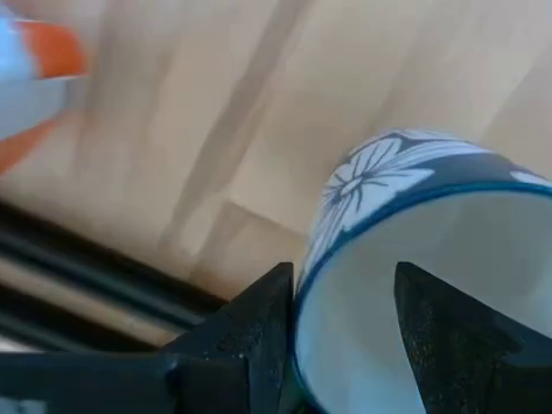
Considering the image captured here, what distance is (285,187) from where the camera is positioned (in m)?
0.182

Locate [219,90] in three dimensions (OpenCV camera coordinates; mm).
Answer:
(-24, -51, 168)

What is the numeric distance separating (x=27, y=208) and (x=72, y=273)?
1.59 inches

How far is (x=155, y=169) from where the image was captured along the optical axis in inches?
7.32

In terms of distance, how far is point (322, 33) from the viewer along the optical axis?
154 millimetres

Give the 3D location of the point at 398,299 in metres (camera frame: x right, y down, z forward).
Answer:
(0.033, 0.025, 0.099)

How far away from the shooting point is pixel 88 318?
229mm

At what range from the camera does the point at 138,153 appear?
0.184m

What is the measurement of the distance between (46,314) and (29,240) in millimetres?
52

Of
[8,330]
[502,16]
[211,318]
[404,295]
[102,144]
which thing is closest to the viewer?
[211,318]

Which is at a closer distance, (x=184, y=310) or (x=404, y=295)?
(x=404, y=295)

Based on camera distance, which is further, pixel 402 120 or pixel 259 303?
pixel 402 120

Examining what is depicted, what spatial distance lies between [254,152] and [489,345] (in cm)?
13.5

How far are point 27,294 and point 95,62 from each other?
14.3 cm

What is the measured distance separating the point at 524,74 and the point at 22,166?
0.234 meters

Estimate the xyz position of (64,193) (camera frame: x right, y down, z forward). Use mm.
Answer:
(-105, -7, 196)

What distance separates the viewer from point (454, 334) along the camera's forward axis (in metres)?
0.068

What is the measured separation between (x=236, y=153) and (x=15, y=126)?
82 mm

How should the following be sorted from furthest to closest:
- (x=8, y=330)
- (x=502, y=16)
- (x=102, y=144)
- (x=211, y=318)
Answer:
(x=8, y=330), (x=102, y=144), (x=502, y=16), (x=211, y=318)

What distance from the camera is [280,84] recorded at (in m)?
0.164

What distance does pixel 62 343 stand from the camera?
0.705ft

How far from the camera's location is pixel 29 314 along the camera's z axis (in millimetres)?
221

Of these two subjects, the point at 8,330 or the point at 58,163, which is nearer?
the point at 58,163
